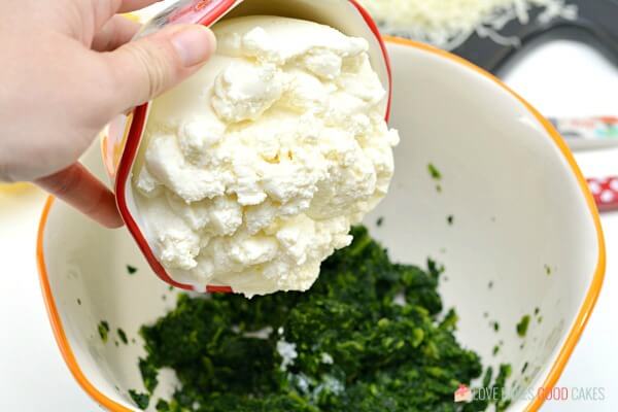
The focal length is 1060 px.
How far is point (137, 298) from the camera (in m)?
0.55
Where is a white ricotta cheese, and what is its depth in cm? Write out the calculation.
Location: (264, 157)
Edge pixels: (183, 282), (344, 35)
Size in the image = sqrt((344 - 183)^2 + (282 - 35)^2) = 295 px
Physical size: about 12.0 cm
Distance from the camera = focal length * physical size / size in the image = 1060 * 12.0 / 295 = 43.1 cm
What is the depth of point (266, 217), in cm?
42.9
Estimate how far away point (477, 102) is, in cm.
55.0
